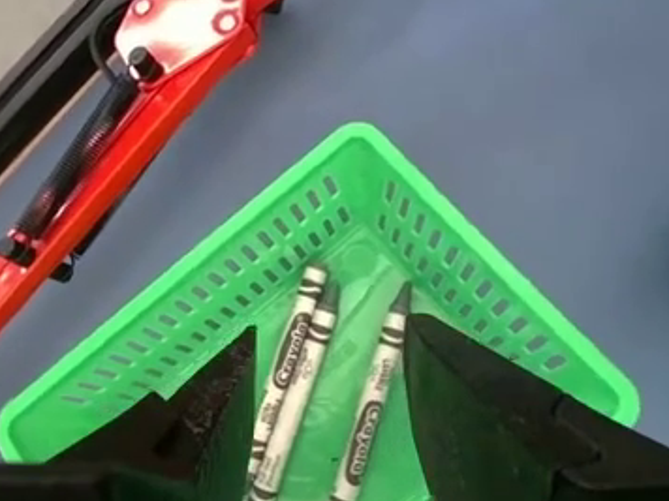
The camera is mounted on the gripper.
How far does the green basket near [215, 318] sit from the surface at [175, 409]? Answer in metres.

0.152 m.

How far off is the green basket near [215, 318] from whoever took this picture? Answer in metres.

0.219 m.

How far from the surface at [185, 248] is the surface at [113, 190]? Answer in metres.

0.049 m.

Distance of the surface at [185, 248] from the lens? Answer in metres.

0.249 m.

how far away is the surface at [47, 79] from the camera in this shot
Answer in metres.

0.256 m.

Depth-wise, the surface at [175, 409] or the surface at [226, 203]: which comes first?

The surface at [175, 409].

